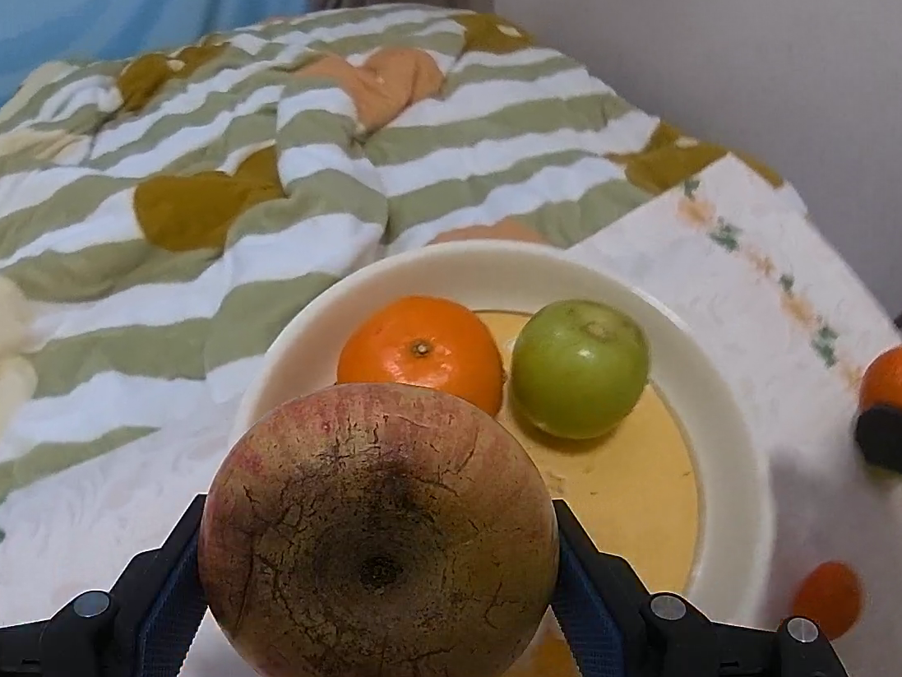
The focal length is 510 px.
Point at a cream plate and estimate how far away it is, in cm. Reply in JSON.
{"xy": [483, 275], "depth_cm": 21.2}
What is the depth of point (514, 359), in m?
0.176
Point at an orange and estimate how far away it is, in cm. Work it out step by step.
Position in the image: (424, 341)
Endpoints: (354, 333), (501, 363)
Apparent size = √((501 − 354)² + (363 − 333)²) = 150 px
Actual size ≈ 5.1 cm
Depth = focal length × actual size / apparent size = 510 × 5.1 / 150 = 17.3 cm
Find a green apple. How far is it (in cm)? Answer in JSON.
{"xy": [580, 371], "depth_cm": 15.7}
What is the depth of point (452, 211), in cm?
53.0
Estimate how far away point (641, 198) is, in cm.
46.3
